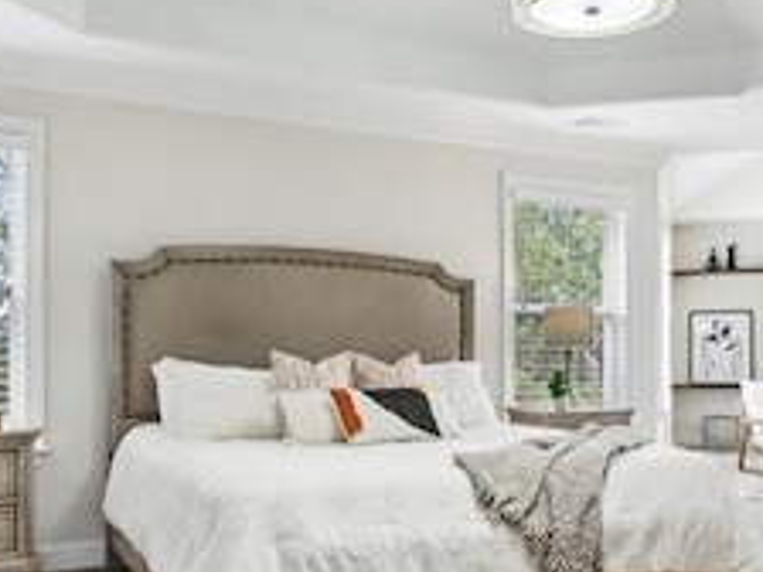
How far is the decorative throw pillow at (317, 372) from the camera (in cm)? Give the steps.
Endpoints: (271, 370), (352, 369)
Actual size: about 38.4 cm
Size in pixels = sqrt((352 - 271)^2 + (370 - 369)^2) = 81 px
Focal length: about 980 px
Depth = focal length * actual size / size in pixels = 980 * 38.4 / 81 = 464.6 cm
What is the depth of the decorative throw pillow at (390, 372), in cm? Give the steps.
Endpoints: (349, 370), (423, 370)
Actual size: about 36.5 cm
Size in pixels = 423 - 349 = 74 px
Depth = focal length * actual size / size in pixels = 980 * 36.5 / 74 = 483.4 cm
